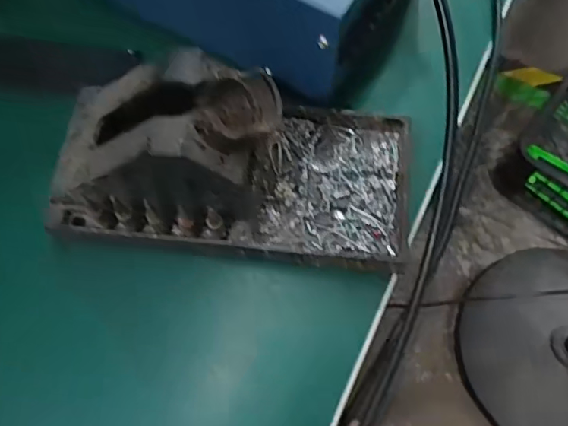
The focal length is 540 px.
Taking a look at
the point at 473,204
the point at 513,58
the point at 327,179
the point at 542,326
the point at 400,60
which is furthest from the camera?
the point at 513,58

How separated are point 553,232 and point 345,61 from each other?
36.35 inches

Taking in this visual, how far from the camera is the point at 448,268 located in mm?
1013

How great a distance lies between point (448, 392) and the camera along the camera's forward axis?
94.1 centimetres

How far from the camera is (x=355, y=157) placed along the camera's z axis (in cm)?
26.1

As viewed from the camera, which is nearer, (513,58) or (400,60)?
(400,60)

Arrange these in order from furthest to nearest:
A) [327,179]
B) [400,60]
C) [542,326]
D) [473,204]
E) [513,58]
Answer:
[513,58] → [473,204] → [542,326] → [400,60] → [327,179]

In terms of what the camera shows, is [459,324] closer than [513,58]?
Yes

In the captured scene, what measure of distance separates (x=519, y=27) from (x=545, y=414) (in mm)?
808

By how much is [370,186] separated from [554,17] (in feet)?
3.94

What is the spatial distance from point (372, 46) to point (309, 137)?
0.06 meters

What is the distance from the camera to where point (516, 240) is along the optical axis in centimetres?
102.5

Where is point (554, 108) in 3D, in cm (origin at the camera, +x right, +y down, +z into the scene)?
(55.0, -21.2, 109.8)

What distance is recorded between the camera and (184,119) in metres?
0.19

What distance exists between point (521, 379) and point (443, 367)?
12.8 cm

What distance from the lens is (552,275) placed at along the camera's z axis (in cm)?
94.6

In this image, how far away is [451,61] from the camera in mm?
220

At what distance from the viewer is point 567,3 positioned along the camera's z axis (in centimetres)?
121.6

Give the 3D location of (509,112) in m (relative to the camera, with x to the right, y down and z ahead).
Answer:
(0.473, -0.210, 1.134)

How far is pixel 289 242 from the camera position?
0.24 metres

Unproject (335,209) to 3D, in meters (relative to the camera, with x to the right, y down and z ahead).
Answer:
(0.024, -0.002, 0.251)

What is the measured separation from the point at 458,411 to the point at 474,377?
6.5cm

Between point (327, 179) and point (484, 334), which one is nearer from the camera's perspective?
point (327, 179)
